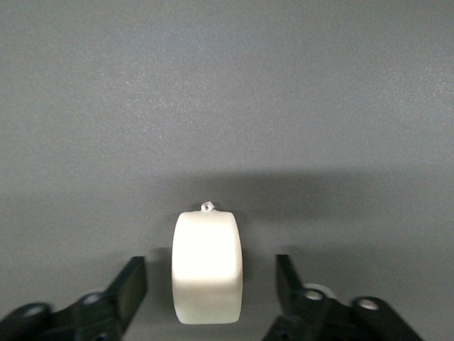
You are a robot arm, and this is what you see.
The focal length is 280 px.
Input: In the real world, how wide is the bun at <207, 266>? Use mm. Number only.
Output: 35
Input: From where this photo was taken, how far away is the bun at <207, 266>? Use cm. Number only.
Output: 13.3
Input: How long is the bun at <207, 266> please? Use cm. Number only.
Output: 6.5
